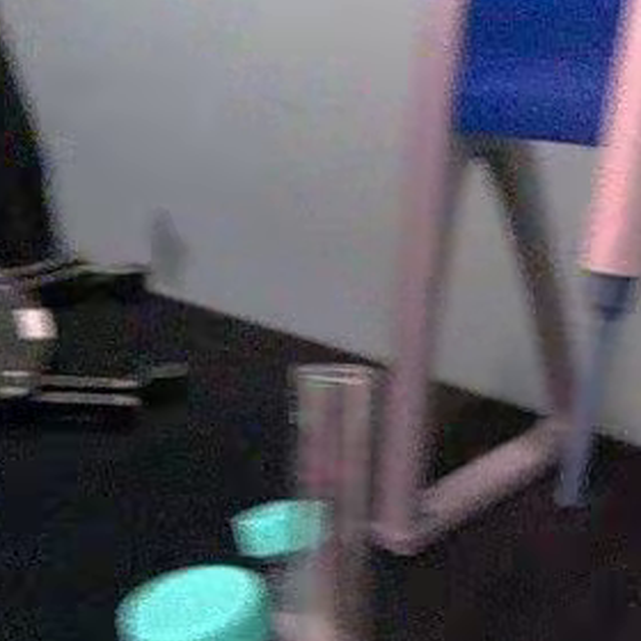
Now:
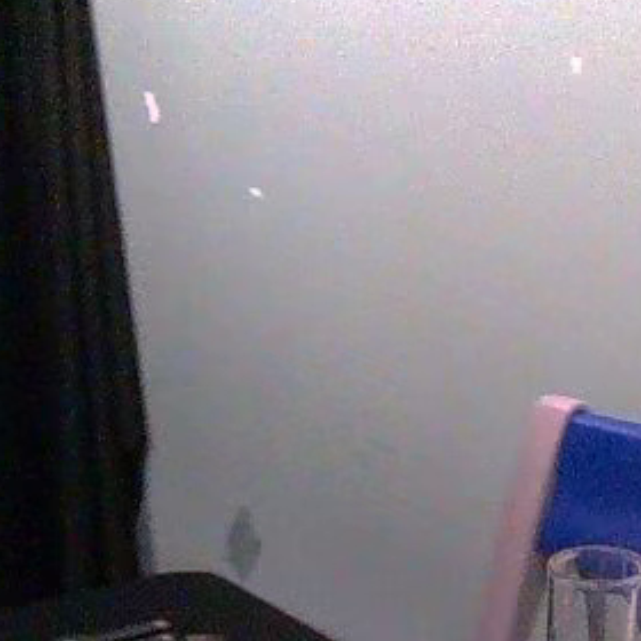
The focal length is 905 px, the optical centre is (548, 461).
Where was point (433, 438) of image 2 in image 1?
[342, 86]
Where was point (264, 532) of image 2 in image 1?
[185, 231]
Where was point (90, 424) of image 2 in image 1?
out of view
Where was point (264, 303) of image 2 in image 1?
out of view
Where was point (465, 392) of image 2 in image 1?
[369, 25]
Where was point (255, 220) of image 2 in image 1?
out of view
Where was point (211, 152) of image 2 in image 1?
out of view
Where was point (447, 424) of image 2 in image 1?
[354, 66]
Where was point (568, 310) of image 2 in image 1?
out of view
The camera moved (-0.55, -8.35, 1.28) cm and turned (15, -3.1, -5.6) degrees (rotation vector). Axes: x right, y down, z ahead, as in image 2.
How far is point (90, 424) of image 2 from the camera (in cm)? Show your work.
Match in image 1: out of view, so can't triangulate
Depth by eye ≈ 94.4 cm
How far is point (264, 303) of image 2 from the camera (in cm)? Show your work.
Match in image 1: out of view, so can't triangulate
Depth by eye ≈ 78.1 cm
